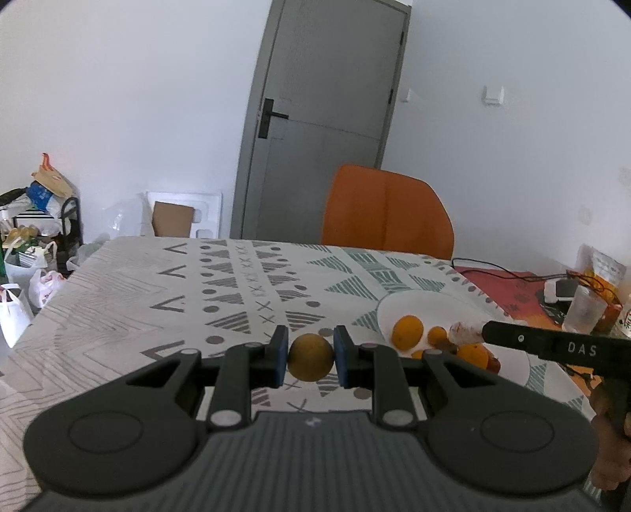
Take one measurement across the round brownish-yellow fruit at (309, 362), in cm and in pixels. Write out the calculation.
Real size ~ 2.3 cm
Edges: (306, 382), (315, 333)
Size in the image = sqrt((315 - 306)**2 + (382 - 333)**2) = 50 px
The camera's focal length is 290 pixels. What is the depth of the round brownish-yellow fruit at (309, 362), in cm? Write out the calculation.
Distance = focal length * real size / size in the image = 290 * 2.3 / 50 = 13.3 cm
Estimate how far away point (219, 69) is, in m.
1.298
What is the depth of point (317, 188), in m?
1.771
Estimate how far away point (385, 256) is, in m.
0.603
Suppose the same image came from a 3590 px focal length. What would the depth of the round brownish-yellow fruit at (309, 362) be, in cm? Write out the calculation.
Distance = focal length * real size / size in the image = 3590 * 2.3 / 50 = 165.1 cm
